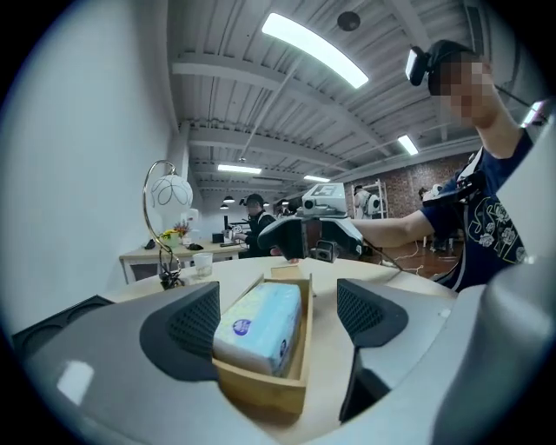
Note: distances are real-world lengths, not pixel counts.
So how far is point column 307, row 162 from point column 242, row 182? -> 2.37 m
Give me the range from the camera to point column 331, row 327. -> 0.20 m
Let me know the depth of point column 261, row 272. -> 0.51 m
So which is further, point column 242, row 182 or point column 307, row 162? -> Point column 242, row 182
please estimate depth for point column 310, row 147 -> 3.17 m
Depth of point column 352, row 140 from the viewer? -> 2.75 m
